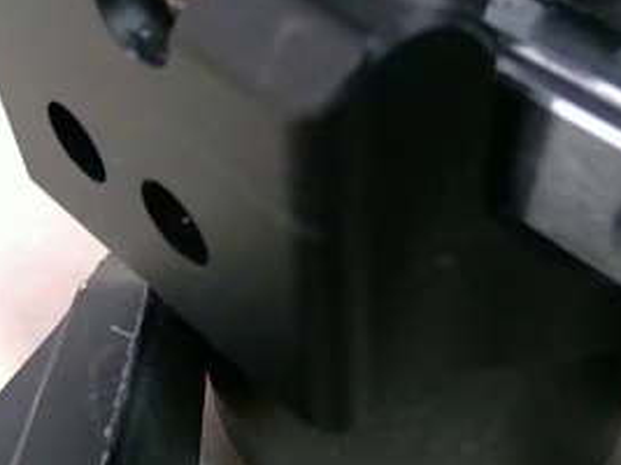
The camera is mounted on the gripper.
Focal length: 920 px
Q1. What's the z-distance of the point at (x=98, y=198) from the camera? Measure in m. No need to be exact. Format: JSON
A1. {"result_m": 0.06}

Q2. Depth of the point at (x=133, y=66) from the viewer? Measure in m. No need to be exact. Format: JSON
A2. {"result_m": 0.05}

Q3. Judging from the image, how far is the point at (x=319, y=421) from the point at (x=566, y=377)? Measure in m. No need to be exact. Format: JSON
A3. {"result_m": 0.02}

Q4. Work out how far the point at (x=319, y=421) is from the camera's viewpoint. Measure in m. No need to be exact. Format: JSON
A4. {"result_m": 0.06}

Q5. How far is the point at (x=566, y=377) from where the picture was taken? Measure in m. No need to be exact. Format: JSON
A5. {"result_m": 0.07}

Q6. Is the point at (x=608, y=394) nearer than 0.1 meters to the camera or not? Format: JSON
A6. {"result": true}

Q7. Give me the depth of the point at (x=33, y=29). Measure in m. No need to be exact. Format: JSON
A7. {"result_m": 0.06}

